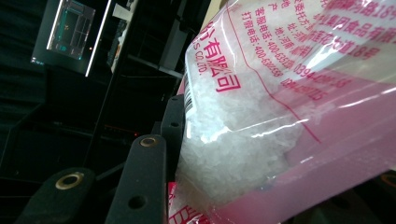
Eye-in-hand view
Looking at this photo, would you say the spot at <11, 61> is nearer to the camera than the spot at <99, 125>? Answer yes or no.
No
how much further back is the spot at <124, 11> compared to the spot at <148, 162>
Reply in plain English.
Something like 3.8 feet.
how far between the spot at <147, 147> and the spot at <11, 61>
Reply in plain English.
I'd say 7.4 feet.
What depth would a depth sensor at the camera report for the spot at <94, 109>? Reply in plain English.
5.8 feet from the camera.
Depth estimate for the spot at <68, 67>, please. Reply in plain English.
I'd estimate 4.9 feet.
